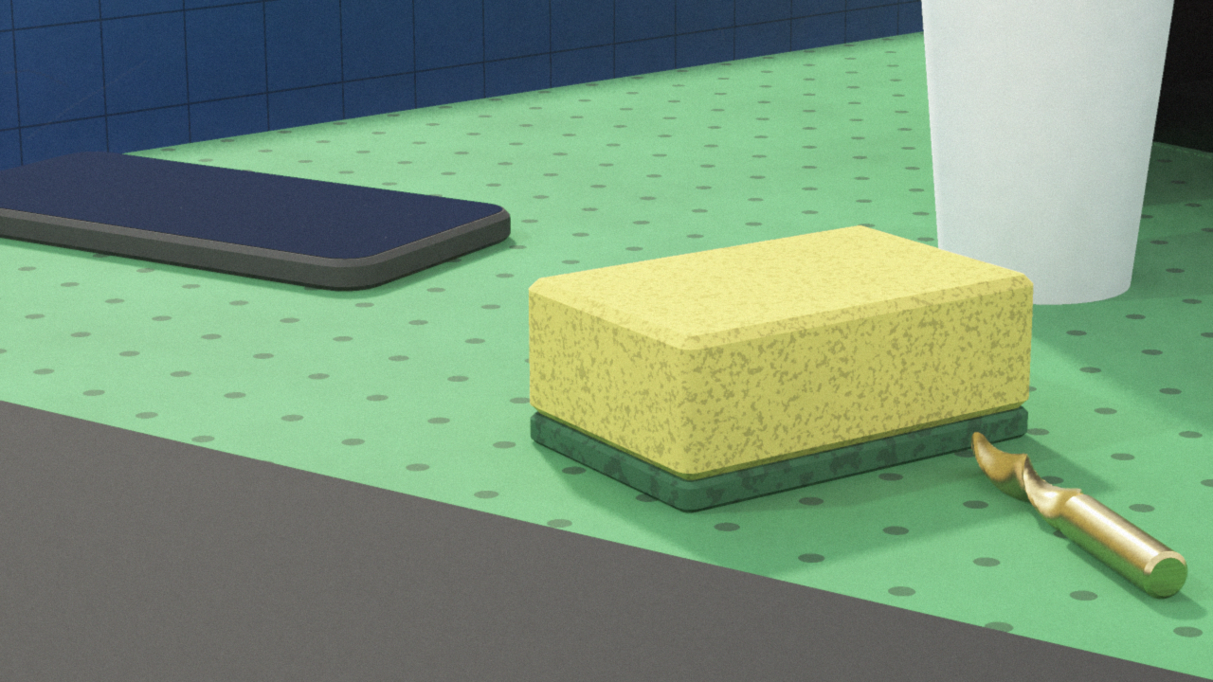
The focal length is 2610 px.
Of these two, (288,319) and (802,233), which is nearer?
(288,319)

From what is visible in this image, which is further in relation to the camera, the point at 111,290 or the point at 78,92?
the point at 78,92

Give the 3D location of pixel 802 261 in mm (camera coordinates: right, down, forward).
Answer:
(40, -16, 527)

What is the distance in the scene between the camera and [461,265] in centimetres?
66.5

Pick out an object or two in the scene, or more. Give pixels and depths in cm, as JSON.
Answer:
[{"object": "phone", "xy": [241, 220], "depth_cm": 67.9}]

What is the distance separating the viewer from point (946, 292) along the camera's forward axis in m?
0.51

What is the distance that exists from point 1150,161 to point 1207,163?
1.7 centimetres

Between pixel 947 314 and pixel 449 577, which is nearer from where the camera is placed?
pixel 449 577

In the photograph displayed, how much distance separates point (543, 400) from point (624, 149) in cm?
30.2

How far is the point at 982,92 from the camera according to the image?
0.61 meters

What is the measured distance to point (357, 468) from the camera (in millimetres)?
507

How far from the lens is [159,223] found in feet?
2.22

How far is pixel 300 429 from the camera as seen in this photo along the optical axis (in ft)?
1.74

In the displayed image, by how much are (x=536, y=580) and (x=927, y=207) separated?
33.6 centimetres

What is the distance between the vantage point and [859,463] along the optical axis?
50.1cm

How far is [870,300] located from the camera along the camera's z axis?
49.7 centimetres

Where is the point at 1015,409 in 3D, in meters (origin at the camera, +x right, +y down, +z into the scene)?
(0.082, 0.014, 0.523)

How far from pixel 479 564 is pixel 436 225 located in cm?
25.9
